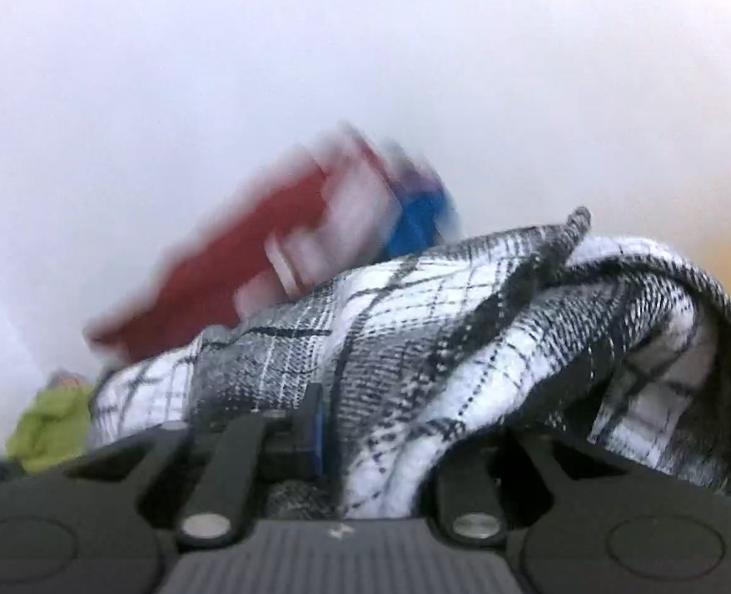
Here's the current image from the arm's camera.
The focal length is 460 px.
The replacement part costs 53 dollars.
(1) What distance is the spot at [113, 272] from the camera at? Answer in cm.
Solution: 73.7
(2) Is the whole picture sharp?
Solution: No, the picture is soft, and the items in the background are smeared by motion blur.
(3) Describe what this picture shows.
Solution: A dark gripper is at a bunched-up black, white and grey plaid cloth, with a blurry red, white and blue item behind it and something yellow-green at the left.
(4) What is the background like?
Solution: It is a plain, pale, whitish surface.
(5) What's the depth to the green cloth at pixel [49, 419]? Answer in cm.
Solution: 76.7
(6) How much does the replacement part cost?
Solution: The replacement part costs 53 dollars.
